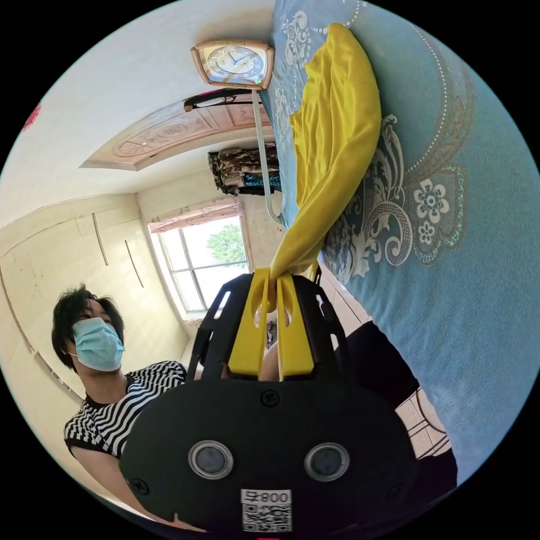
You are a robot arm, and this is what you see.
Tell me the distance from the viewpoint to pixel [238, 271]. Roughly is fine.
about 403 cm
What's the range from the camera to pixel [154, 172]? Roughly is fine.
about 211 cm
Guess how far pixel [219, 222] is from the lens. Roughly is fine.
about 348 cm
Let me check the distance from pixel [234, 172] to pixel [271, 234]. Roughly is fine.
about 172 cm
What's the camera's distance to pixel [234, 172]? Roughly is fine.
about 210 cm
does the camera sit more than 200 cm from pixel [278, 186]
yes
